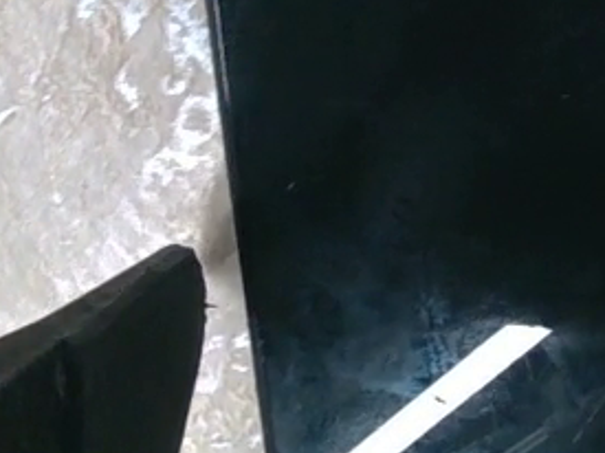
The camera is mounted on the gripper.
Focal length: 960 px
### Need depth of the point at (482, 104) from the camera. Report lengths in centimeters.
Roughly 13.7 cm.

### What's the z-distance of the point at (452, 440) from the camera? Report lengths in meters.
Roughly 0.161 m.

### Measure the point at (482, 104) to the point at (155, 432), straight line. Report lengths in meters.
Roughly 0.064 m.

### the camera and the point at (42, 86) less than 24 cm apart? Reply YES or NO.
YES.

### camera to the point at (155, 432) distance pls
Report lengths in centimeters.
Roughly 13.3 cm.

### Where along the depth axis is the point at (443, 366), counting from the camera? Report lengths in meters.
Roughly 0.156 m.

